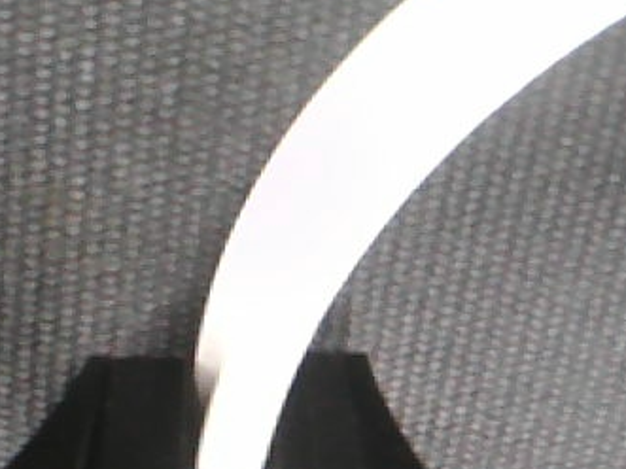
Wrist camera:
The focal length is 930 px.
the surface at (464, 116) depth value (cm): 9.2
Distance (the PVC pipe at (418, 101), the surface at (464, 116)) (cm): 0.5
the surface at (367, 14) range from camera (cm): 9.7
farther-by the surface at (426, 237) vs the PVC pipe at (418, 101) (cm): 3.2
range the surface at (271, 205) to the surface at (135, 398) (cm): 2.5
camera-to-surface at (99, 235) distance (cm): 10.7
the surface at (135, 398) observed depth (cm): 9.9
